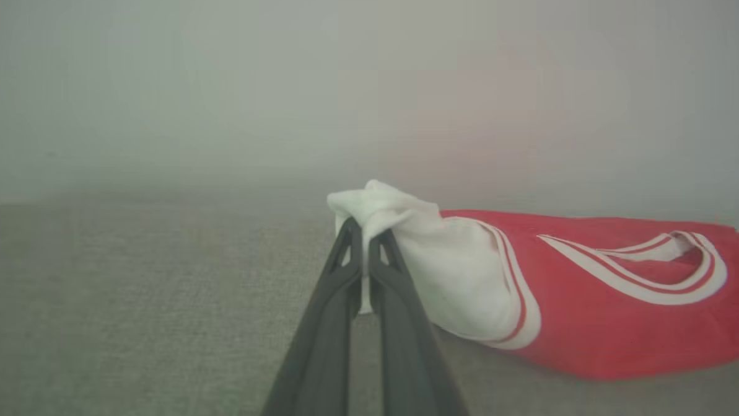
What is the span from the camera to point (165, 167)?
0.38 m

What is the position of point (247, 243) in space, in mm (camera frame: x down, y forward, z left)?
(25, 217, 86)

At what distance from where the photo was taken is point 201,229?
222 millimetres

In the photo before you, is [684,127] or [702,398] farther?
[684,127]

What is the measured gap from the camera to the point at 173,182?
15.37 inches

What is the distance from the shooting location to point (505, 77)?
0.30 meters

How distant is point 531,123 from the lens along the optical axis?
330 mm

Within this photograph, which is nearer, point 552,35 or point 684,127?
point 552,35

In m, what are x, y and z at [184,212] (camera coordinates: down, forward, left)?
(0.004, 0.235, 0.142)

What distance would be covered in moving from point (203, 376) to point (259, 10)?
283 mm

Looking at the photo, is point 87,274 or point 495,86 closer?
point 87,274

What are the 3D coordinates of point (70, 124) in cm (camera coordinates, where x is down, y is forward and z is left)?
(-9.6, 34.1, 34.6)

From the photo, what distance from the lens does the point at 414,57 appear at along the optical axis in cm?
28.8

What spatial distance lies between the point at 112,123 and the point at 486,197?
46.0cm

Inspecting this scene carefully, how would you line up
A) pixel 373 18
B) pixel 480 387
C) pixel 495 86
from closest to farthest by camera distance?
pixel 480 387
pixel 373 18
pixel 495 86

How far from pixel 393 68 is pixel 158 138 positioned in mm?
280

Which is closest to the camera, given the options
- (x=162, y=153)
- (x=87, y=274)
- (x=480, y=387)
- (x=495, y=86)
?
(x=480, y=387)

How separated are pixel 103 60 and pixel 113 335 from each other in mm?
287

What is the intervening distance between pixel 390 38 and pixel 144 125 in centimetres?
28.9

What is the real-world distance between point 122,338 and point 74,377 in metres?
0.02

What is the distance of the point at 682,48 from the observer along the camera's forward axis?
27.3 centimetres

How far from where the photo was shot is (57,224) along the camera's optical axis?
0.680ft

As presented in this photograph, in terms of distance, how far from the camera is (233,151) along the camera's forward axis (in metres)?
0.36
